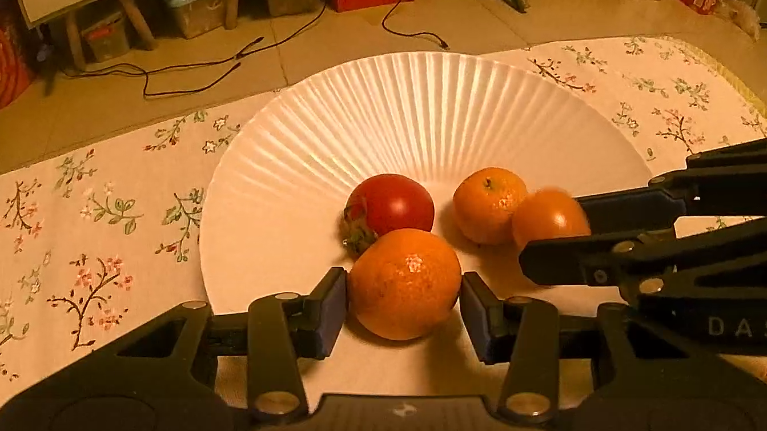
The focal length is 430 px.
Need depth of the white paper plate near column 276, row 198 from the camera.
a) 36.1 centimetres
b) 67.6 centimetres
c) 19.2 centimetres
c)
